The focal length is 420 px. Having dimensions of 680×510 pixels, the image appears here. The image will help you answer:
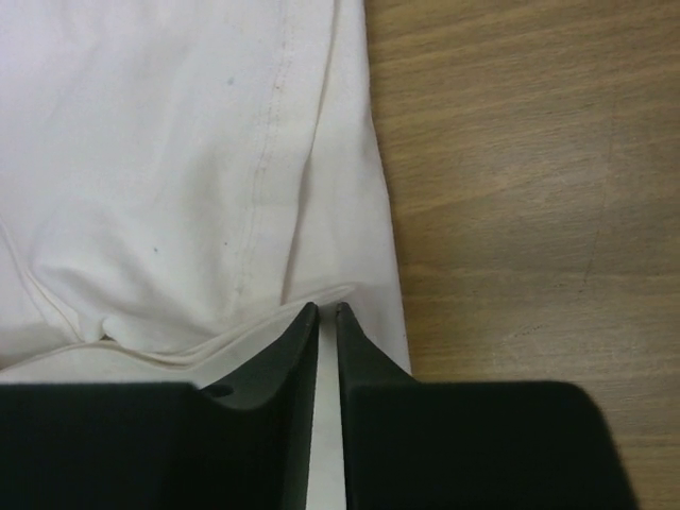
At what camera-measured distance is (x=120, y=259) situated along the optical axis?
0.18m

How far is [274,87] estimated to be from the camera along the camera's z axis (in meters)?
0.16

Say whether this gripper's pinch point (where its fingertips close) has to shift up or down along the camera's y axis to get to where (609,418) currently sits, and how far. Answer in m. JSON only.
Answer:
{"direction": "down", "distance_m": 0.042}

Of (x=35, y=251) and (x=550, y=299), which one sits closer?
(x=550, y=299)

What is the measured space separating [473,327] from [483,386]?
13.5 cm

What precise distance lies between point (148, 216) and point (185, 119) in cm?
4.2

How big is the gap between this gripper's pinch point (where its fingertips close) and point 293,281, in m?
0.03

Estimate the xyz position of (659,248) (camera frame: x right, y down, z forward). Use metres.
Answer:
(0.112, -0.003, 0.146)

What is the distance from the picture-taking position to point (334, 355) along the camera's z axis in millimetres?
167

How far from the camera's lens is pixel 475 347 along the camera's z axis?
0.536 feet

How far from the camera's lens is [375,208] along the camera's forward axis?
15.6cm

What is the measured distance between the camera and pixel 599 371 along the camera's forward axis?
15.6 centimetres

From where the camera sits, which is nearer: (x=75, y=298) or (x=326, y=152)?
(x=326, y=152)

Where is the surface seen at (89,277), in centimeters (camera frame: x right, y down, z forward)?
(-10.9, 0.9, 17.7)

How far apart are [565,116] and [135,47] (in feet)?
0.54

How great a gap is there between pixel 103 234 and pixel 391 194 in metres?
0.12

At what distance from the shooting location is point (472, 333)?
16.3cm

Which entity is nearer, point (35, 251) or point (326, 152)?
point (326, 152)

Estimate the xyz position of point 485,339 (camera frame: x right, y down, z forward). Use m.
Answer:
(0.055, 0.032, 0.162)

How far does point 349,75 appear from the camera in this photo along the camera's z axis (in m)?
0.15

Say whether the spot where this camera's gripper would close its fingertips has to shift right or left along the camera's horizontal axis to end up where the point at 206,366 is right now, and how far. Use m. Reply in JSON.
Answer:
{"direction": "left", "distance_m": 0.051}

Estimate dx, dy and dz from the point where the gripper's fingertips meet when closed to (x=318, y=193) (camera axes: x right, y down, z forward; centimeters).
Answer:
(-0.3, -4.4, 1.2)

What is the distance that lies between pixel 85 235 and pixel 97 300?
2.8 centimetres

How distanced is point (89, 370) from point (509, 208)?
18.9cm

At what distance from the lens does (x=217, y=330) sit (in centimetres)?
17.5
